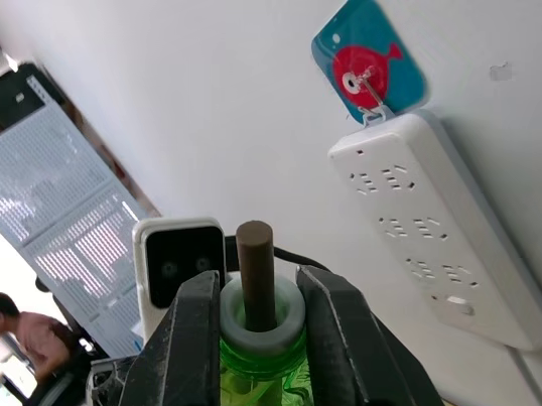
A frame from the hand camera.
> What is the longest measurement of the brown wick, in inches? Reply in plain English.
Somewhere around 1.0 inches.
